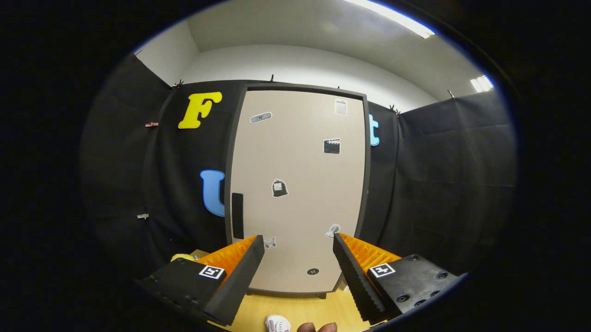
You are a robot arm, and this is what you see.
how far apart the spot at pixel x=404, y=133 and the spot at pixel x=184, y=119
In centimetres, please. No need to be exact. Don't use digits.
One hundred seventy-two centimetres
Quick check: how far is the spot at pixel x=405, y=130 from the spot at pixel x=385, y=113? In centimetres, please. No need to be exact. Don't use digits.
Twenty-four centimetres
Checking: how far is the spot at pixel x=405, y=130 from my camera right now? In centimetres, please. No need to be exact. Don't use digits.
One hundred one centimetres
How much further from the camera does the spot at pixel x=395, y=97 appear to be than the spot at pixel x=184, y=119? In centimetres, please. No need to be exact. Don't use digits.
Thirty-nine centimetres
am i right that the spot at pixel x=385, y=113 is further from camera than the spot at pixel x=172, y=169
Yep
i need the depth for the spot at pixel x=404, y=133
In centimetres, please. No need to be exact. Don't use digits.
One hundred two centimetres
